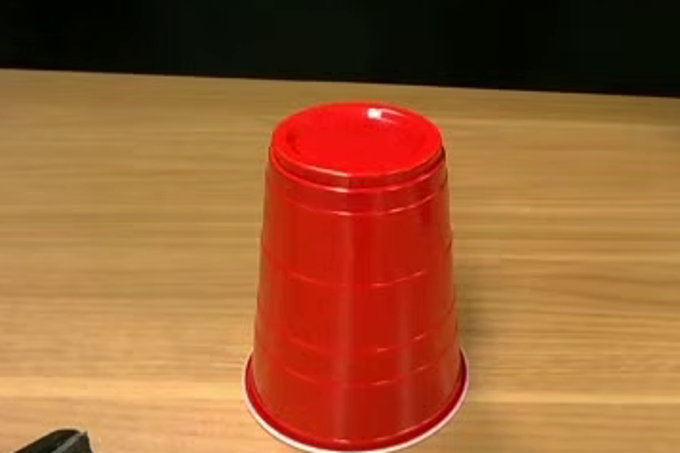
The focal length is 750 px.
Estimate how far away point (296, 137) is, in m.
0.259
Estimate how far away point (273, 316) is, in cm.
27.4
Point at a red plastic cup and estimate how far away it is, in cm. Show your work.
Pixel: (355, 366)
Endpoints: (260, 278), (452, 278)
Apparent size = 452 − 260 = 192 px
Actual size ≈ 7.1 cm
Depth = focal length × actual size / apparent size = 750 × 7.1 / 192 = 27.7 cm
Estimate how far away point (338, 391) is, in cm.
27.8
